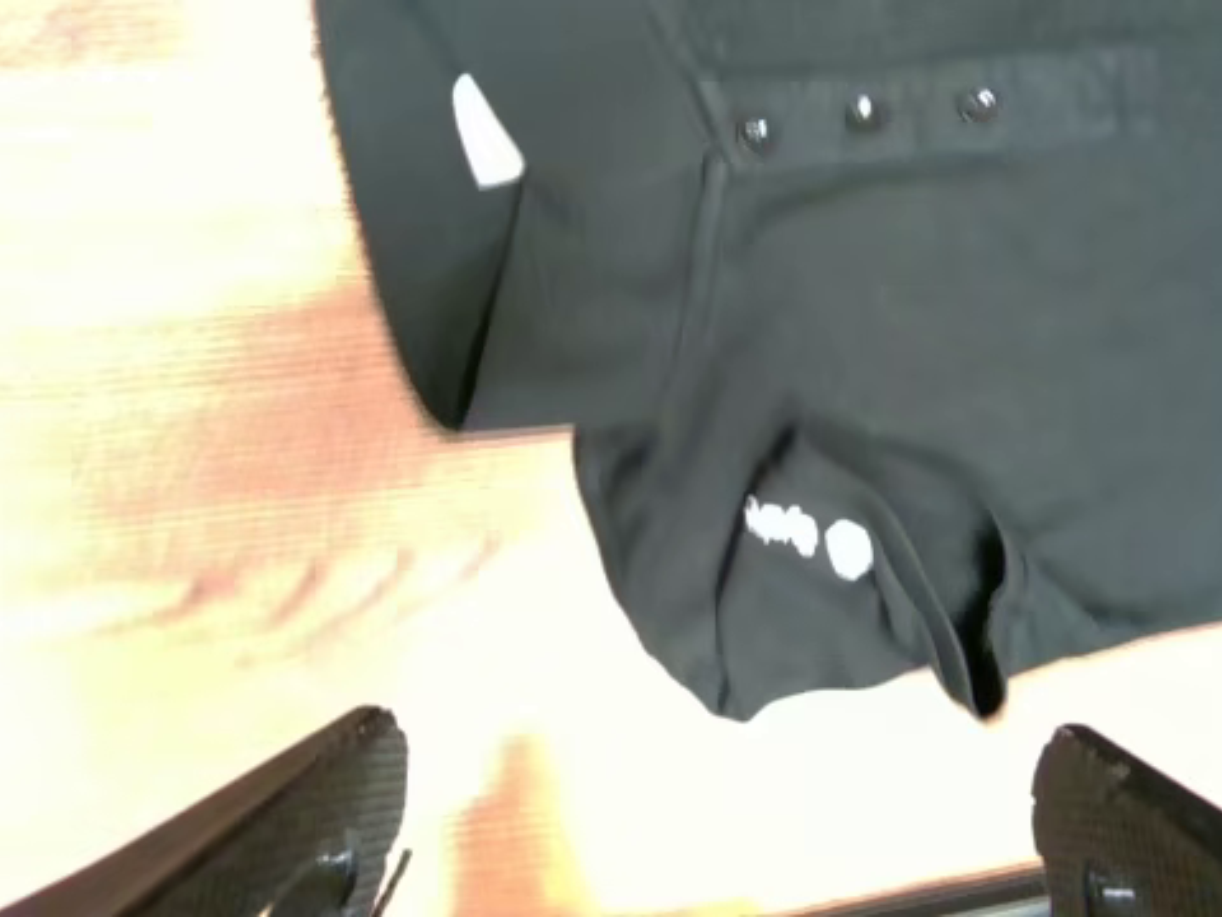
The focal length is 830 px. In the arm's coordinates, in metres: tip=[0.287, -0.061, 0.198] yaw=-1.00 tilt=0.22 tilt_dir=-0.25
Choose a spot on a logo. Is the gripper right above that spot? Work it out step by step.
Logo: pixel (849, 551)
Spot straight below the gripper: (627, 381)
Error right in the image ≈ 0.084 m
Error up in the image ≈ -0.071 m
Image right, in the arm's axes = (cos(yaw), sin(yaw)) = (cos(-1.00), sin(-1.00)) = (0.540, -0.841)
Image up, in the arm's axes = (-sin(yaw), cos(yaw)) = (0.841, 0.540)
Move = error right × image right + error up × image up = 0.084 × (0.540, -0.841) + (-0.071) × (0.841, 0.540) = (-0.014, -0.109) m
Target = tip + move = (0.287, -0.061) + (-0.014, -0.109) = (0.273, -0.170) m
Distance to move = √((-0.014)² + (-0.109)²) = 0.110 m
Lined up (within 0.02 m)? 0.110 ≥ 0.02, so no
